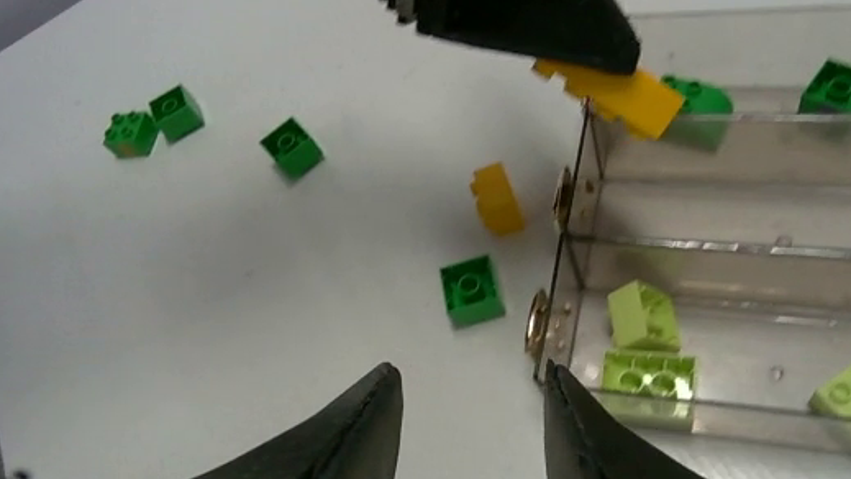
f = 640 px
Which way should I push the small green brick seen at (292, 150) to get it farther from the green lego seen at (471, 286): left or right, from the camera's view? left
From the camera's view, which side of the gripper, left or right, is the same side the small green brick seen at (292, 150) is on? left
